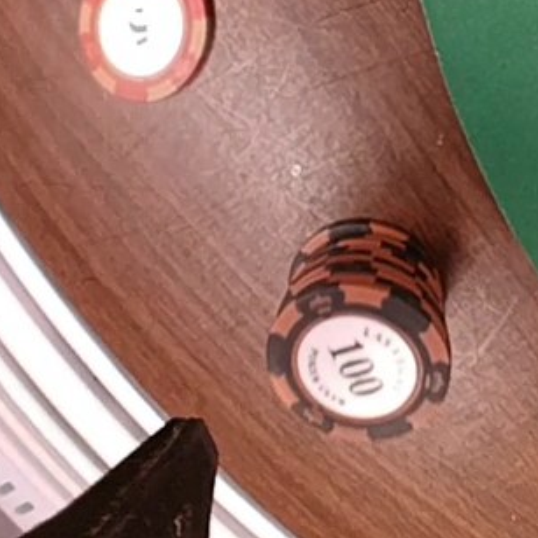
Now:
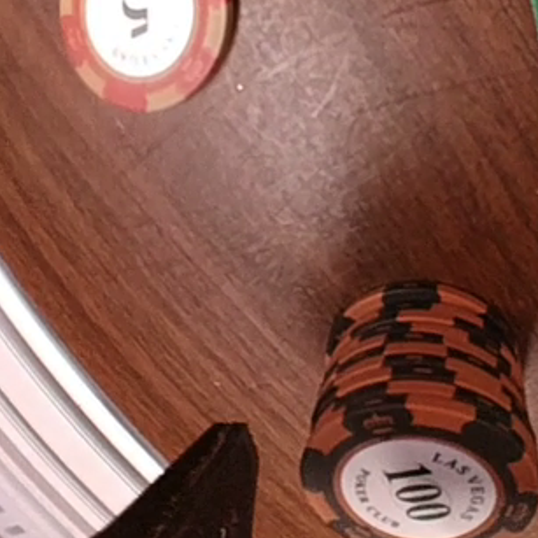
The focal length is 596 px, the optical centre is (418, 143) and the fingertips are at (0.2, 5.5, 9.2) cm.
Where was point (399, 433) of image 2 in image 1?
[336, 311]
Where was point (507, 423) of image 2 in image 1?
[417, 302]
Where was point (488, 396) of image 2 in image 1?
[402, 284]
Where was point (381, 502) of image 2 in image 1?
[329, 379]
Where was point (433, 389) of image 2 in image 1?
[360, 278]
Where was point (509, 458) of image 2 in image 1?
[419, 328]
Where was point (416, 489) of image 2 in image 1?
[354, 364]
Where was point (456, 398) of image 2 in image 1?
[376, 283]
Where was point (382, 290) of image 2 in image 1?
[328, 228]
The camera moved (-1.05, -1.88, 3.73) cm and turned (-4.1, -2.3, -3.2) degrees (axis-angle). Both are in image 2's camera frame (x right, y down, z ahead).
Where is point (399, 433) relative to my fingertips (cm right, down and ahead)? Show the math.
Match in image 1: (336, 311)
Lens distortion: too large to triangulate
Depth ≈ 8.1 cm
Right of the camera ≈ -0.3 cm
Down from the camera ≈ 4.3 cm
From the fingertips = (right, down, depth) - fingertips = (-0.3, 4.3, 8.1) - (0.2, 5.5, 9.2) = (-0.5, -1.2, -1.1) cm
Between the fingers? maybe
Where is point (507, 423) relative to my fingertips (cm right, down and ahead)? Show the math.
Match in image 1: (417, 302)
Lens distortion: too large to triangulate
Depth ≈ 8.3 cm
Right of the camera ≈ 1.3 cm
Down from the camera ≈ 4.2 cm
From the fingertips = (right, down, depth) - fingertips = (1.3, 4.2, 8.3) - (0.2, 5.5, 9.2) = (1.1, -1.3, -0.9) cm
Between the fingers? maybe
